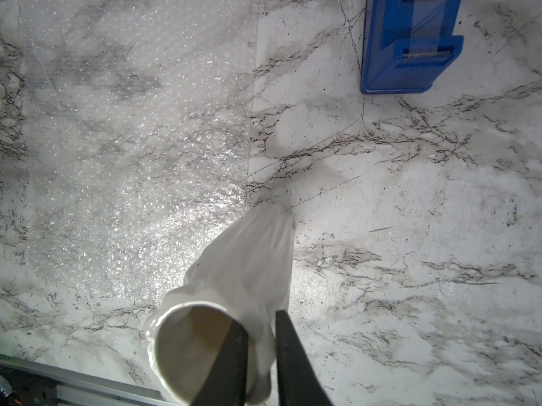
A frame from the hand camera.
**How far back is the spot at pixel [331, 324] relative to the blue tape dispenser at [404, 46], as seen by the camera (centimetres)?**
10.2 cm more distance.

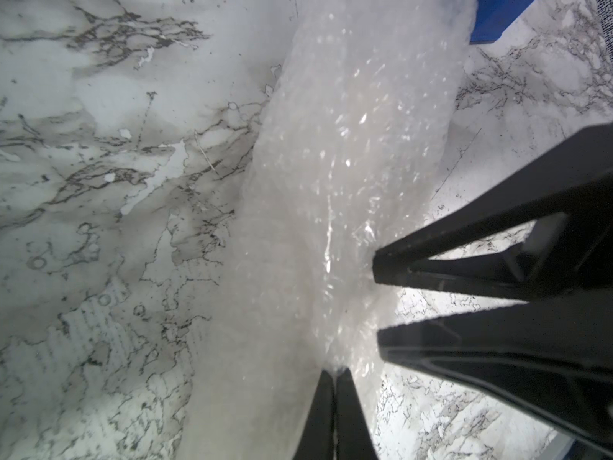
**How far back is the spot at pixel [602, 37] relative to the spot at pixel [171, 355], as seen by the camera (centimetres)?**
19.3 cm more distance.

